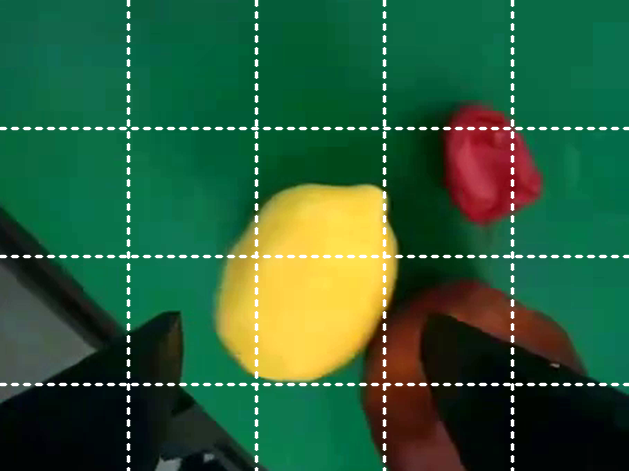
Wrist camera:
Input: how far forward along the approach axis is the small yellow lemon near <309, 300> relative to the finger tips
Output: 1.8 centimetres.
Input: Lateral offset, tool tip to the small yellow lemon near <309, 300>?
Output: Right by 0.2 centimetres.
